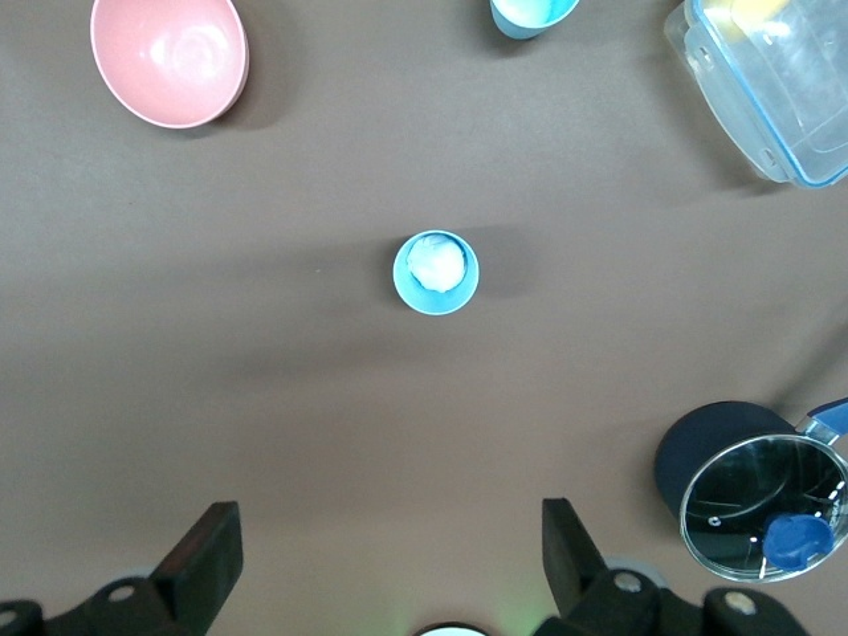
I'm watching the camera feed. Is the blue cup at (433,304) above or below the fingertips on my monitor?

Above.

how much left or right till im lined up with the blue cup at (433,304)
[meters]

0.021 meters to the right.

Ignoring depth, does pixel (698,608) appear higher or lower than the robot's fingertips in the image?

Lower.

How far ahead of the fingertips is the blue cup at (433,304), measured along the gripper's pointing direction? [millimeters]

362 millimeters.

